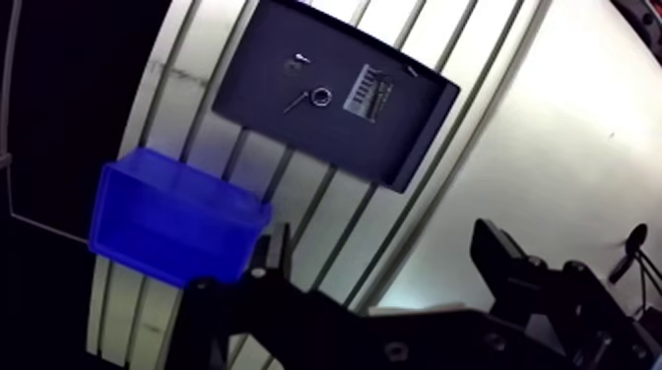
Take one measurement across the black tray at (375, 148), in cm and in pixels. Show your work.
Actual size ≈ 21.0 cm
Edges: (238, 48), (433, 139)
Size in the image = √((433 - 238)² + (139 - 48)²) = 215 px
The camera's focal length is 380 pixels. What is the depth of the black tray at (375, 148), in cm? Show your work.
Distance from the camera = focal length · actual size / size in the image = 380 · 21.0 / 215 = 37.1 cm
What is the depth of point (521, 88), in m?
0.364
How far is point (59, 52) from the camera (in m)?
1.109
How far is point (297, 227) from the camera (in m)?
0.426
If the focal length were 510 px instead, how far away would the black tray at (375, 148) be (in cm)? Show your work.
Distance from the camera = focal length · actual size / size in the image = 510 · 21.0 / 215 = 49.8 cm
